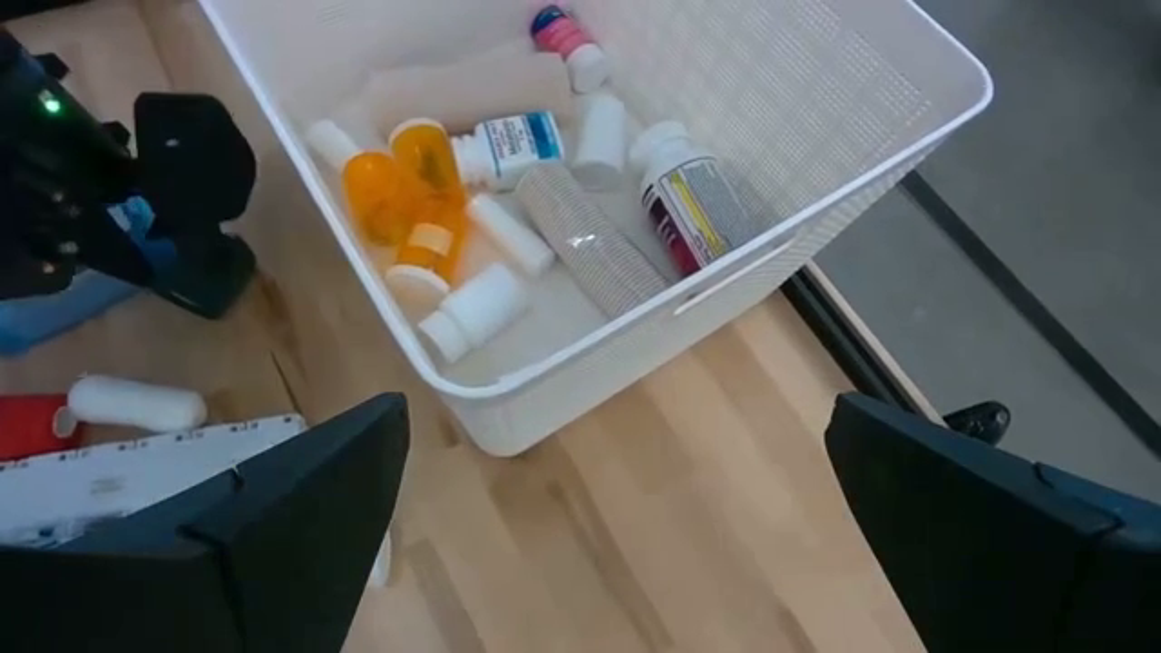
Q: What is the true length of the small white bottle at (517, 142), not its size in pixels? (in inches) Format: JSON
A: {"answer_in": 3.2}
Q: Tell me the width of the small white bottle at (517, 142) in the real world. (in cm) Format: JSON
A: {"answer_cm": 5.2}
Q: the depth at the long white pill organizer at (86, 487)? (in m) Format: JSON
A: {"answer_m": 0.342}
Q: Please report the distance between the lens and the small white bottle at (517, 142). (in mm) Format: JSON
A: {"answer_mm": 455}
